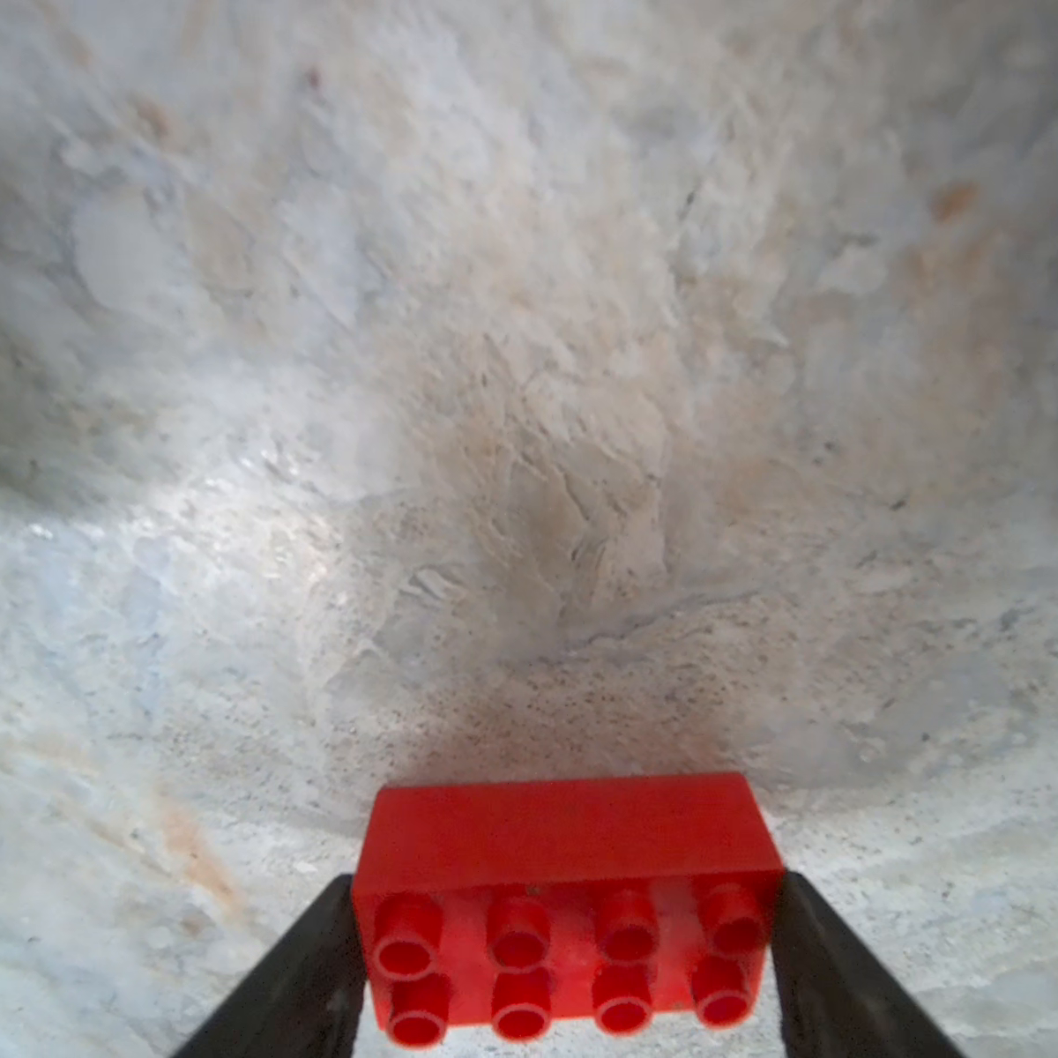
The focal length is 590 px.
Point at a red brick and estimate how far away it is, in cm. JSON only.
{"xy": [564, 878], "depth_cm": 8.6}
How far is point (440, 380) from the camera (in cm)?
7.6
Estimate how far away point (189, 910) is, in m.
0.110
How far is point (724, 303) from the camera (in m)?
0.074
